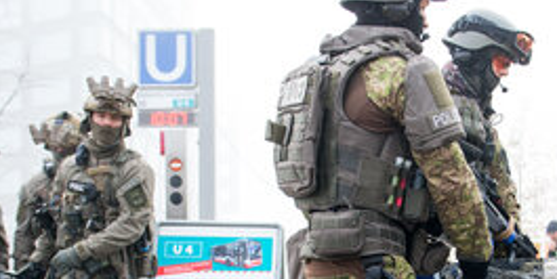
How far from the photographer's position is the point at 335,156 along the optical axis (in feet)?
12.5

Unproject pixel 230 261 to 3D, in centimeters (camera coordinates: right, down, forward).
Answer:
(-33, 83, 731)

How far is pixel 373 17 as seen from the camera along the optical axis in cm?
408

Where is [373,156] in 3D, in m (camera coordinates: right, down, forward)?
(0.33, 0.06, 3.74)

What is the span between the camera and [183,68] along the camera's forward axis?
8.79m

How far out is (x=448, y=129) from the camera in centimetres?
354

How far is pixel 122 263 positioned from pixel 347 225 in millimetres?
3407

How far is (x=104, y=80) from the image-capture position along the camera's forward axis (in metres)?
7.01

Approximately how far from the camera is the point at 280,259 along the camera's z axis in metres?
7.44

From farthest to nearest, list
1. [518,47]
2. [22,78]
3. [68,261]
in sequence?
[22,78] > [68,261] > [518,47]

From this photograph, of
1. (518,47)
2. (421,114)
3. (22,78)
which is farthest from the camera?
(22,78)

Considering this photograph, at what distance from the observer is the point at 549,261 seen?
4.57 meters

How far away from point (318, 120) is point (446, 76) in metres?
1.45

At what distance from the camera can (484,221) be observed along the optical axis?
12.1ft

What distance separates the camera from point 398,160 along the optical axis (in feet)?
12.2

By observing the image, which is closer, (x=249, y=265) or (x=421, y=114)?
(x=421, y=114)

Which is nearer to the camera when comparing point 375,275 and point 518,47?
point 375,275

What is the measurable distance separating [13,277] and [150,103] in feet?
6.69

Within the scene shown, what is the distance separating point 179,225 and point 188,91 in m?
1.71

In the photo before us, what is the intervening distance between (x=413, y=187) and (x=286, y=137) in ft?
1.72

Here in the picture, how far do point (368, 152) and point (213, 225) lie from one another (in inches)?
147

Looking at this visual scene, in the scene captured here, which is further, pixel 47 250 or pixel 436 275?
pixel 47 250

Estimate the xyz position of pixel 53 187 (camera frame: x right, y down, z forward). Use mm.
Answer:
(-1471, 321, 7207)
